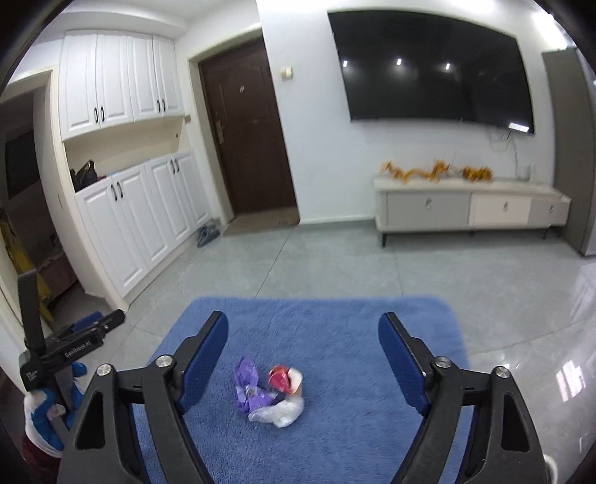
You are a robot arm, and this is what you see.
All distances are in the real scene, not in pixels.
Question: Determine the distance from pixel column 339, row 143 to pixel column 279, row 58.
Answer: 3 ft

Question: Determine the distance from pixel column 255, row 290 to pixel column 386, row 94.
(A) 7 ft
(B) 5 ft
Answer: (B) 5 ft

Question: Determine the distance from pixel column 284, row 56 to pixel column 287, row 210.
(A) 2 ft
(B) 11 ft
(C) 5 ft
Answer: (C) 5 ft

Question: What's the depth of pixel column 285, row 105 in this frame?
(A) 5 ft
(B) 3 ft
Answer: (A) 5 ft

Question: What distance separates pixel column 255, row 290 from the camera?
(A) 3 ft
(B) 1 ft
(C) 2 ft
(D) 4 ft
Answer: (D) 4 ft

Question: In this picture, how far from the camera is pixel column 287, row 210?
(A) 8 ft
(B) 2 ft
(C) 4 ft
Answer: (A) 8 ft

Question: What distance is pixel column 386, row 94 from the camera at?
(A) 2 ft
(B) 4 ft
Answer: (B) 4 ft

